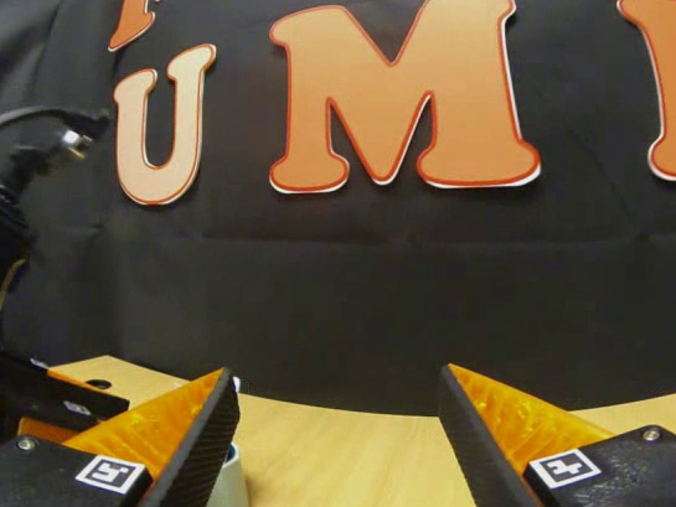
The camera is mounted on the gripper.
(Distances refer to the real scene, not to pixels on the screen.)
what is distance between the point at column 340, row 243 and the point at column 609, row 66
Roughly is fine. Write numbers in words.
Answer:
Forty-four centimetres.
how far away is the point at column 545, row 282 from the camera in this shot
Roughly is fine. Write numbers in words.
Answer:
Forty-three centimetres.
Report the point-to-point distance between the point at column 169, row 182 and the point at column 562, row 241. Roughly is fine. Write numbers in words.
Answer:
Sixty-two centimetres.
